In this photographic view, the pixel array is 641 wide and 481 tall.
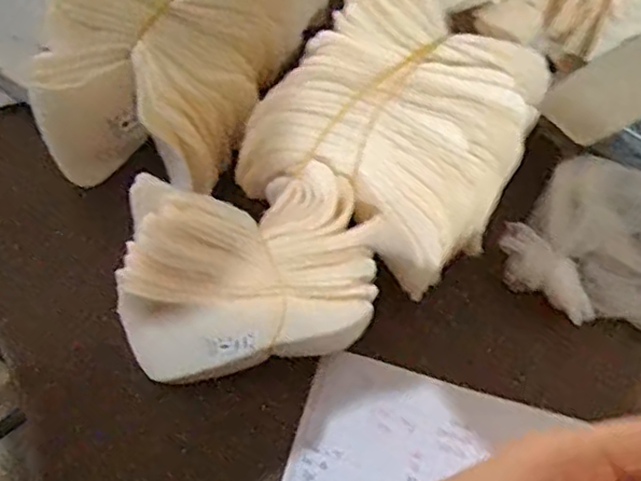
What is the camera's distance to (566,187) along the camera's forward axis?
0.45 metres

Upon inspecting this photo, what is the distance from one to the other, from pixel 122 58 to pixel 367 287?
204mm

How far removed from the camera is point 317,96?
1.308ft

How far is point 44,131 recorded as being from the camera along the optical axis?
0.42 metres

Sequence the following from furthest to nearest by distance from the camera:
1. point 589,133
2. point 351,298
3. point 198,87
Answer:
point 589,133, point 198,87, point 351,298

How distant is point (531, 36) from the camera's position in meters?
0.49

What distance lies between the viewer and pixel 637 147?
468 mm

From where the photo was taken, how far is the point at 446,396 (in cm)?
40.6

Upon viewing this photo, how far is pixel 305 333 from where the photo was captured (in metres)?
0.38

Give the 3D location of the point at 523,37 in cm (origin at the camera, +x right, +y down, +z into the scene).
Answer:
(14.0, -14.2, 49.3)

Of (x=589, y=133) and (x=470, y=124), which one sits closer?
(x=470, y=124)

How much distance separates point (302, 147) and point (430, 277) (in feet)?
0.35

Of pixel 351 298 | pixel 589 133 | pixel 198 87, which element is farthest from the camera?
pixel 589 133

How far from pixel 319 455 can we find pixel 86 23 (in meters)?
0.29

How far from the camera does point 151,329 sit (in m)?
0.36

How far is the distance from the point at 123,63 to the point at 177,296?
156 mm

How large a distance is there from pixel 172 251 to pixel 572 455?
7.99 inches

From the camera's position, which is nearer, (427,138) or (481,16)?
(427,138)

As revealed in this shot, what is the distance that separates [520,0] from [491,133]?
144mm

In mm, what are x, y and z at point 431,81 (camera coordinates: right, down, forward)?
(63, -91, 398)

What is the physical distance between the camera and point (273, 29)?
1.435 ft

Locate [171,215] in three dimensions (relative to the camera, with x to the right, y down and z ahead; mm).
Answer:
(-80, -13, 350)
